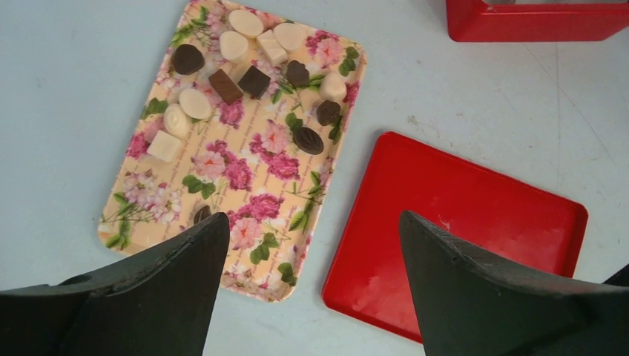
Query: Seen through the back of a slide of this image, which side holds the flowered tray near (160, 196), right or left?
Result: right
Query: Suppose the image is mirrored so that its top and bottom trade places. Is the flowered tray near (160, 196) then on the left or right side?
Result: left
